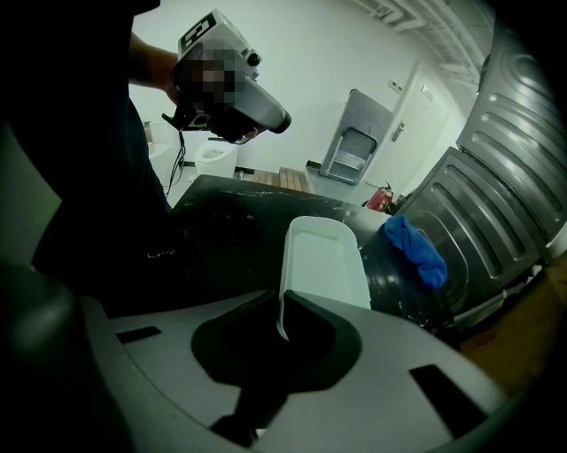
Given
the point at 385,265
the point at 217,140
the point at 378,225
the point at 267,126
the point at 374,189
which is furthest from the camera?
the point at 374,189

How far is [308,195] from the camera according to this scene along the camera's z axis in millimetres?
231

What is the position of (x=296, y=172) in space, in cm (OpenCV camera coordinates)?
(18.3, -72.7, 180.1)

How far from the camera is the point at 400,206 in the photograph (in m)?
0.54

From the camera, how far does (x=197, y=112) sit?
0.390 feet

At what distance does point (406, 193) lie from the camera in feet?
7.01

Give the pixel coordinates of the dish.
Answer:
(324, 262)

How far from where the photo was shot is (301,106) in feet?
3.97

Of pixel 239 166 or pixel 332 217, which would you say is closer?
pixel 332 217

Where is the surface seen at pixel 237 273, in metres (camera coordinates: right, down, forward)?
(-0.042, 0.045, 0.115)

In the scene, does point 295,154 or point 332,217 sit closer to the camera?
point 332,217

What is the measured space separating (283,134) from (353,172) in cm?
105.7

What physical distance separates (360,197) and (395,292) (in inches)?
72.46

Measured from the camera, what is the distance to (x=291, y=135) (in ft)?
4.81

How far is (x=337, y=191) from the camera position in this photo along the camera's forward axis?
62.88 inches

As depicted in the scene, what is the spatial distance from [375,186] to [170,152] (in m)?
3.14

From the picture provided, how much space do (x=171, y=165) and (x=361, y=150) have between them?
7.958 feet

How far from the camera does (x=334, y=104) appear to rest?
3.861ft
